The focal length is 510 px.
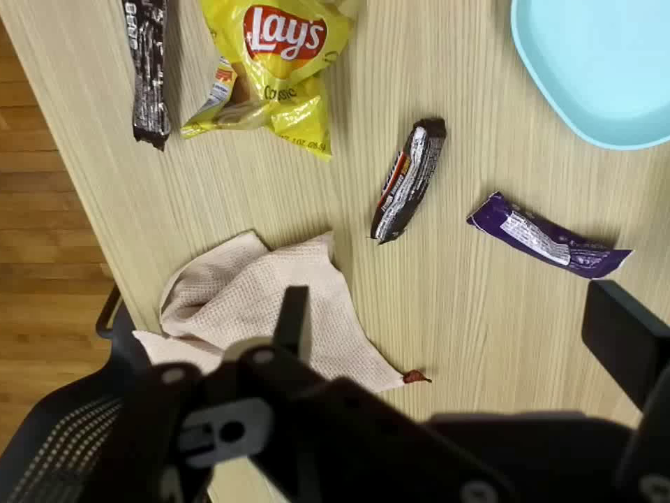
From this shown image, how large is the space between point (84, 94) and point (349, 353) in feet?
1.234

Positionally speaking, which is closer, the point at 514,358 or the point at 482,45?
the point at 482,45

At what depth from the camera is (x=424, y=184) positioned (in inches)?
17.37

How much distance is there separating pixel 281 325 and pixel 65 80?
439 millimetres

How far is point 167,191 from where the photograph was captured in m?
0.516

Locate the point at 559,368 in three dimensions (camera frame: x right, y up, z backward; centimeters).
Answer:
(25.0, -13.1, -56.4)

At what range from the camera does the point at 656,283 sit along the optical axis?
48.7cm

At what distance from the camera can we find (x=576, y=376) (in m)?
0.566

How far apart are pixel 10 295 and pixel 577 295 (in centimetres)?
179.3

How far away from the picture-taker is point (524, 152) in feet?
1.447

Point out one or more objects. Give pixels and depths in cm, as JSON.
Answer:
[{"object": "purple wrapped bar", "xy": [546, 237], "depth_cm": 45.9}, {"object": "dark-wrapped bar", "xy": [407, 181], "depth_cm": 44.4}, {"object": "rumpled pale pink cloth", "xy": [249, 279], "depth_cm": 52.5}, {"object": "brown bar", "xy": [149, 70], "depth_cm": 42.1}]

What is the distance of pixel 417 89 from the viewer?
1.401 feet

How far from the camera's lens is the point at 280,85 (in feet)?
1.207

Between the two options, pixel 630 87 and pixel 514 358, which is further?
pixel 514 358

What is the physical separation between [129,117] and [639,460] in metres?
0.491

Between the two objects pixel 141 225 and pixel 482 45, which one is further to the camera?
pixel 141 225

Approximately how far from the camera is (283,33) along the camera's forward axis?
35.7 cm

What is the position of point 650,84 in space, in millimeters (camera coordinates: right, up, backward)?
(248, 131, -395)
